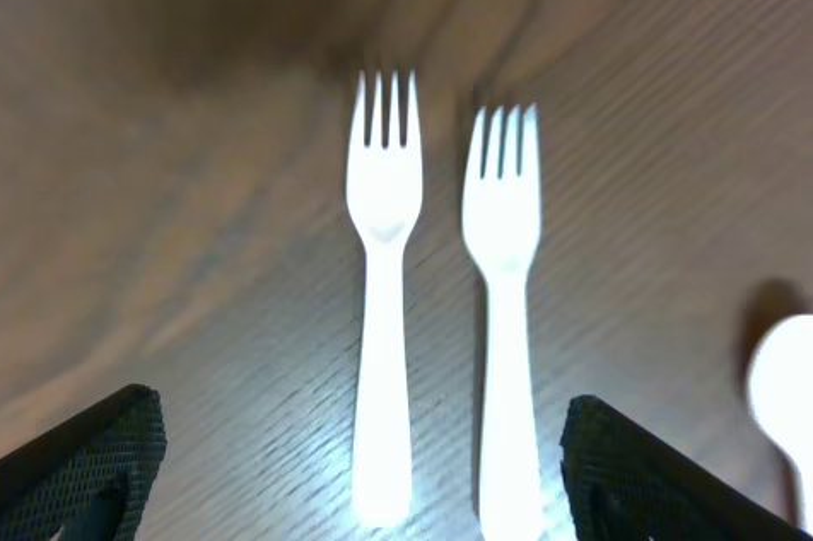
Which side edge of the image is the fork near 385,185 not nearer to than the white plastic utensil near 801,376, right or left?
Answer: Right
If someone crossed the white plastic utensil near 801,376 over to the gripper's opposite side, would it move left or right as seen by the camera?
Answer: Left
